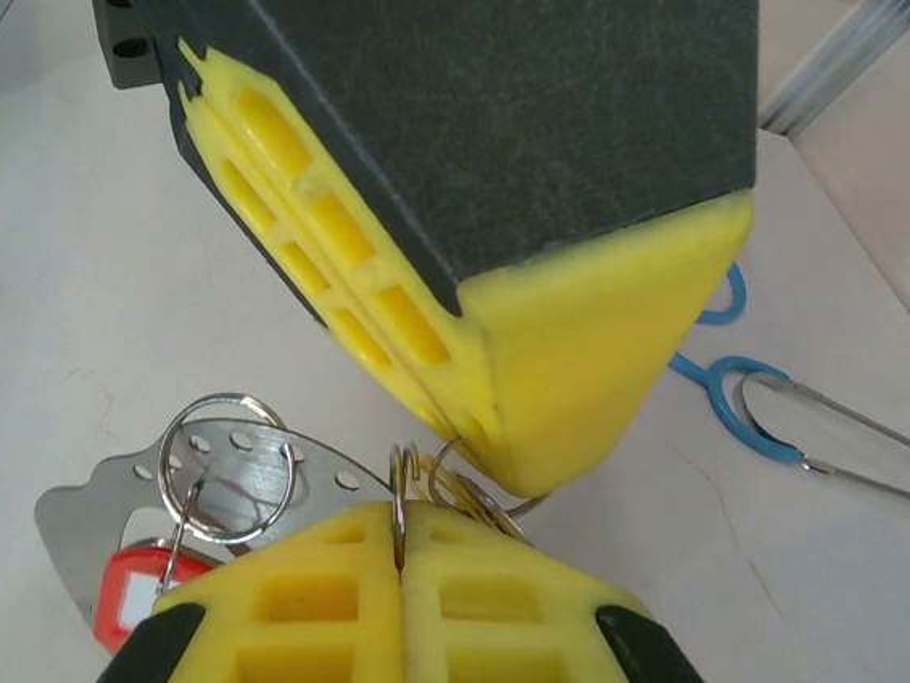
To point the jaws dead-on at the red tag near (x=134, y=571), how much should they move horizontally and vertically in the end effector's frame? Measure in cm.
Left 5.2 centimeters, down 3.0 centimeters

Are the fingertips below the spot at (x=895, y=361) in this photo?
Yes

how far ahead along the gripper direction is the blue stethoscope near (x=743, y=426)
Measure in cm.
22.7 centimeters

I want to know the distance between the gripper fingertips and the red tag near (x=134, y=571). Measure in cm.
6.3 centimeters

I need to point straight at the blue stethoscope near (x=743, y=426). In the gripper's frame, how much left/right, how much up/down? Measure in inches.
Right 7.9 inches, down 5.9 inches

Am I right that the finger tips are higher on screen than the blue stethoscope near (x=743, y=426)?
No

